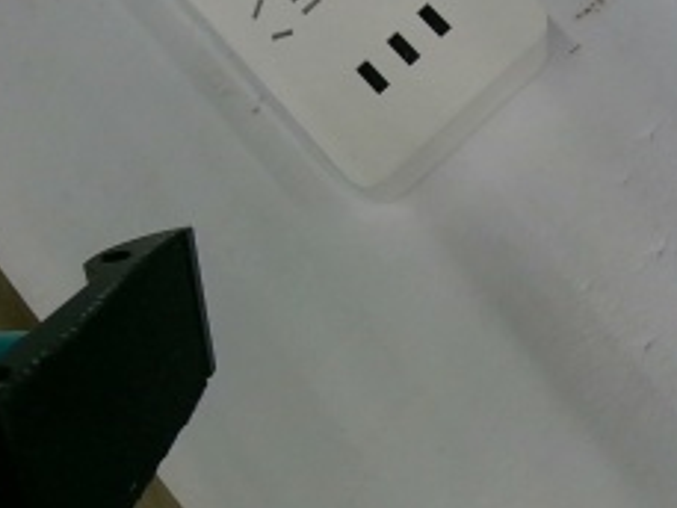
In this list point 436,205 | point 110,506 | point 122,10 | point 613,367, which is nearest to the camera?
point 110,506

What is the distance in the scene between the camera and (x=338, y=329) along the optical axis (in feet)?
0.788

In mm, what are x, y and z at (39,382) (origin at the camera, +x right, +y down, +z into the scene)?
(-28, 12, 68)

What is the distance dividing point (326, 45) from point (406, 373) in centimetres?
11.8

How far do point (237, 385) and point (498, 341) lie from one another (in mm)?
98

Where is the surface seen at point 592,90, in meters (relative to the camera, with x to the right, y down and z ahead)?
(0.092, -0.060, 0.221)

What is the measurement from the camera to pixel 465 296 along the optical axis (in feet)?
0.748

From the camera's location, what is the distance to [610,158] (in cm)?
21.7

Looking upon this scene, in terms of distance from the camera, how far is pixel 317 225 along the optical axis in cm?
24.6

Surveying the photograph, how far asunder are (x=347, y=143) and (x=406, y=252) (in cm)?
4.7

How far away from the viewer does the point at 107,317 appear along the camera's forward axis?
80 millimetres

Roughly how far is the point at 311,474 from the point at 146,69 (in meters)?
0.171

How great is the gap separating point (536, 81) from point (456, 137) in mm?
38

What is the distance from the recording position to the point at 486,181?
0.752 feet

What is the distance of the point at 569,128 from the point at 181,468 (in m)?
0.191

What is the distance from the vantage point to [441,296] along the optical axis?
230 millimetres

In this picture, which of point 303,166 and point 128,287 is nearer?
point 128,287

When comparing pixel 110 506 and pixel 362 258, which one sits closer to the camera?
pixel 110 506

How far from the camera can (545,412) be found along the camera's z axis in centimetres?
21.7

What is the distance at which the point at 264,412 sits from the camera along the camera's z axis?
0.805 feet

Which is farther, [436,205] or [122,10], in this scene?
[122,10]

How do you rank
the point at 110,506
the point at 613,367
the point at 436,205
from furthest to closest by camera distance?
the point at 436,205 → the point at 613,367 → the point at 110,506

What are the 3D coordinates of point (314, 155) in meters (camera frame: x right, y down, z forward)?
(-0.008, -0.038, 0.248)
